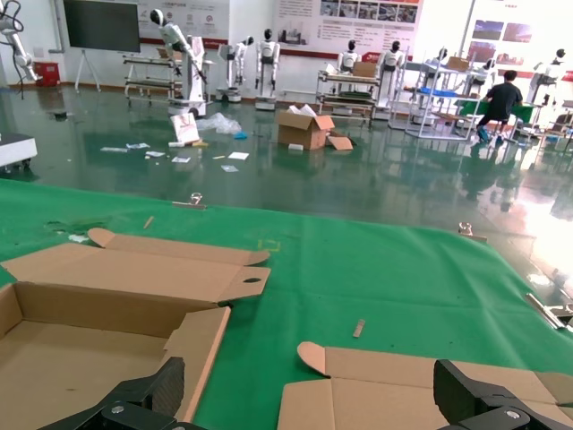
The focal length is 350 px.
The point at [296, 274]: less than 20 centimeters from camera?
No.
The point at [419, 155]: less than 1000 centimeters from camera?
Yes.
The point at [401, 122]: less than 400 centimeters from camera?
No.
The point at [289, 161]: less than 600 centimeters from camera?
Yes.
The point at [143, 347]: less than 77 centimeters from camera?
Yes.
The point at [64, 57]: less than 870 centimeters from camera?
Yes.
